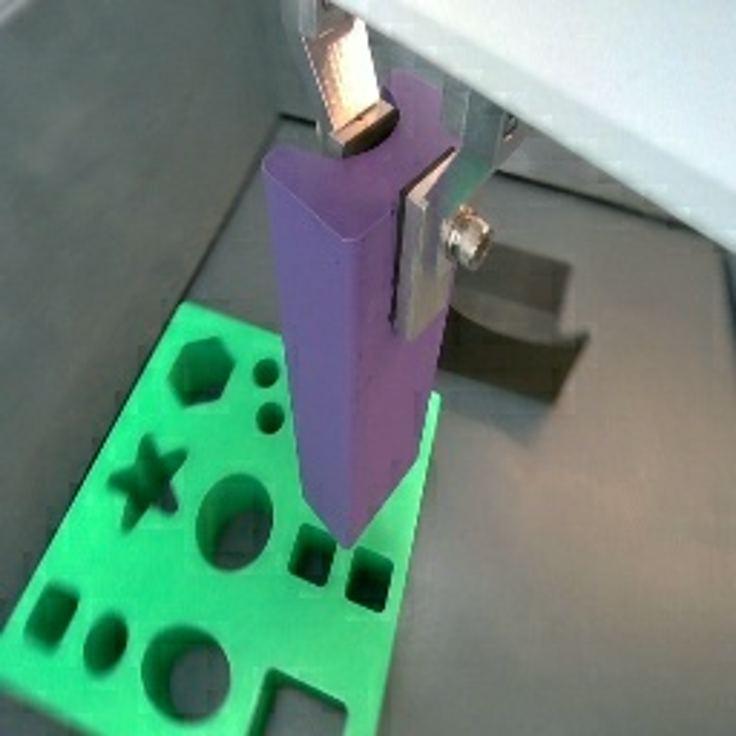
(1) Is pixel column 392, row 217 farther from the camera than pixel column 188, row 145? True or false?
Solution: False.
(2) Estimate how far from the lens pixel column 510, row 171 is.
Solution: Close to 538 mm.
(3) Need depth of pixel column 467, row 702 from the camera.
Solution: Roughly 303 mm from the viewpoint.
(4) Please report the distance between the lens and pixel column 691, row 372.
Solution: Close to 423 mm.
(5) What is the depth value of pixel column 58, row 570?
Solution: Somewhere near 289 mm.
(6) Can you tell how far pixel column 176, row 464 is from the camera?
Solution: Close to 335 mm.
